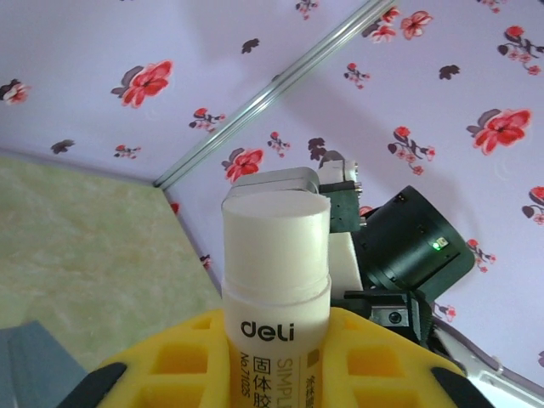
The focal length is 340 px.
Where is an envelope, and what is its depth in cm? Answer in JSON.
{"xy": [30, 365], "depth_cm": 37.4}
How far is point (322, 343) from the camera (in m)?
0.073
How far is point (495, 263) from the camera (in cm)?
67.2
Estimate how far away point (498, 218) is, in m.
0.677
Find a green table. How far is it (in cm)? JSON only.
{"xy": [76, 246], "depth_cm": 53.4}
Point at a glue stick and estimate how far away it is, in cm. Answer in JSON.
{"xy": [276, 280], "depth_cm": 6.4}
